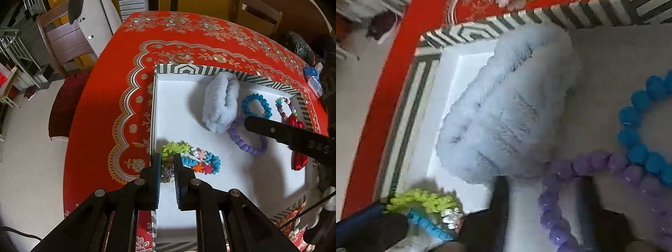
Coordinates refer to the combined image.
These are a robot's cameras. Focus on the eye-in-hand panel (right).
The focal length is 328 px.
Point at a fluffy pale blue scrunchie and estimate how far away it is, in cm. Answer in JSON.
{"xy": [507, 98], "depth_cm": 13.9}
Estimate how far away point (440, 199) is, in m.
0.191
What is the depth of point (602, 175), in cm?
14.6
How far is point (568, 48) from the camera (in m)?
0.145
